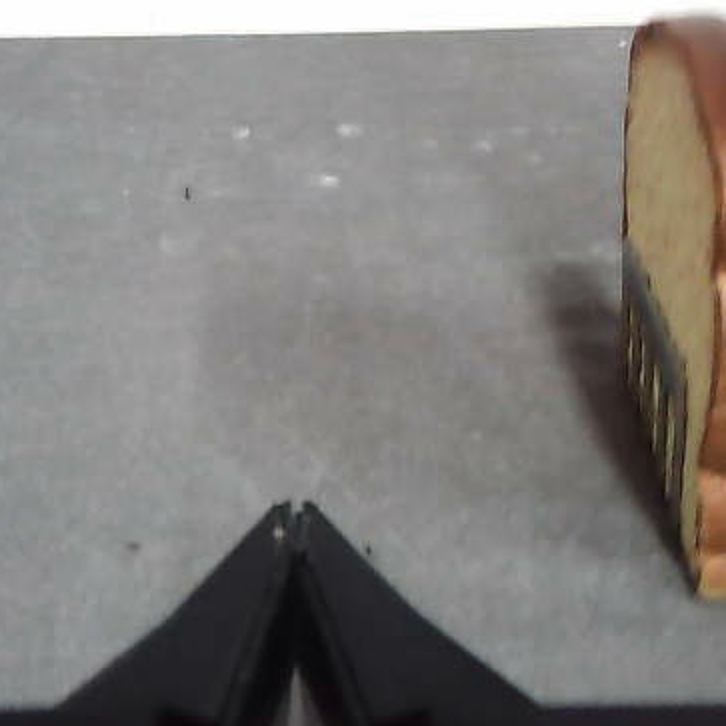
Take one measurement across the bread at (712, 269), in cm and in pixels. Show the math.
True span ≈ 15.6 cm
Opposite edges: (712, 19), (712, 597)
Apparent span = 597 - 19 = 578 px
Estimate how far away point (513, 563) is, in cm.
27.0
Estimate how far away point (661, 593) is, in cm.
26.1
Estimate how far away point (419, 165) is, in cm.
50.2
